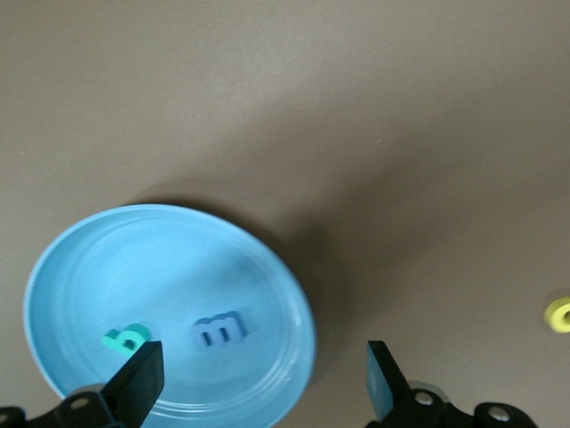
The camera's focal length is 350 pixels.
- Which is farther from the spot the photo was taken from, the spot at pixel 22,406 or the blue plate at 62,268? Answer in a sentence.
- It's the spot at pixel 22,406.
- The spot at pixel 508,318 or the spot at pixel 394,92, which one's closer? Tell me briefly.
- The spot at pixel 394,92, it seems.
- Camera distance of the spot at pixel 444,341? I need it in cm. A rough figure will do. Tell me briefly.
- Estimated at 26 cm.
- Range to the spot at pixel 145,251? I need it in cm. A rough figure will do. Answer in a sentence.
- Its depth is about 24 cm.
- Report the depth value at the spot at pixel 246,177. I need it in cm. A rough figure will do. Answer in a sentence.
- That's 22 cm.
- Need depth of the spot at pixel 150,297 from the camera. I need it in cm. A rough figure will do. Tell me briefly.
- 25 cm.
